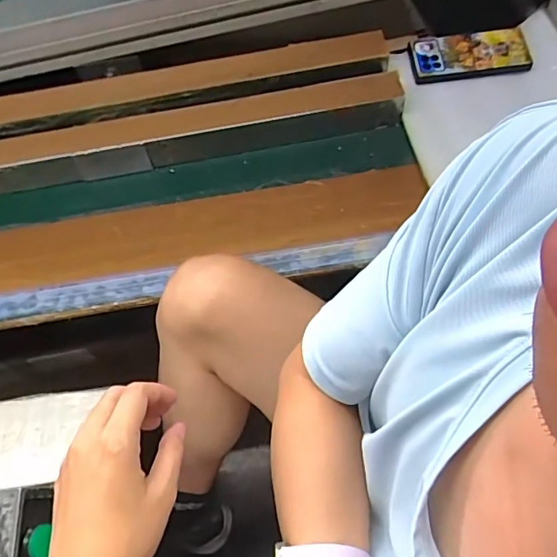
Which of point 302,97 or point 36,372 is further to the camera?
point 36,372

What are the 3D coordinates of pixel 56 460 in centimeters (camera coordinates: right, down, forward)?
(-26.0, 21.3, 59.2)

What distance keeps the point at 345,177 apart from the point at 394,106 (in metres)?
0.11

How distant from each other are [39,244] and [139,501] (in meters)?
0.43

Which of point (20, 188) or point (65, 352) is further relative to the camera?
point (65, 352)

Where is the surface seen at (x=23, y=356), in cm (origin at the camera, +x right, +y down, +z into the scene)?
(-44.9, 13.7, 89.0)

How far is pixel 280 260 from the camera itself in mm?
602

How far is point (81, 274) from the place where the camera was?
618 mm

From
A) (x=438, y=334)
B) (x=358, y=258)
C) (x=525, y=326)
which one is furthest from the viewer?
(x=358, y=258)

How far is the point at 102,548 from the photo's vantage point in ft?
0.96

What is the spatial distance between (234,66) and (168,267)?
0.995ft

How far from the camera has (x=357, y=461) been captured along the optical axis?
380 mm

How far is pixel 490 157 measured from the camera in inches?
10.19

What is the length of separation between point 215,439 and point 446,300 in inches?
17.02

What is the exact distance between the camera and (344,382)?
1.243ft

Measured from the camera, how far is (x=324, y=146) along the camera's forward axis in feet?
2.25

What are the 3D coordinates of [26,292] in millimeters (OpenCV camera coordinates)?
(-303, 16, 608)

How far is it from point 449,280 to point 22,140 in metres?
0.62

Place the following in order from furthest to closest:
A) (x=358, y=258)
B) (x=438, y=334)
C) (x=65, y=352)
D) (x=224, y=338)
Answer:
(x=65, y=352) > (x=358, y=258) > (x=224, y=338) > (x=438, y=334)

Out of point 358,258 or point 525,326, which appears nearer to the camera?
point 525,326

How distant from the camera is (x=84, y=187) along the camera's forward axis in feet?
2.25

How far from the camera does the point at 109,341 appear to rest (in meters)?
0.91

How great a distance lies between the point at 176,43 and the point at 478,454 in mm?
661
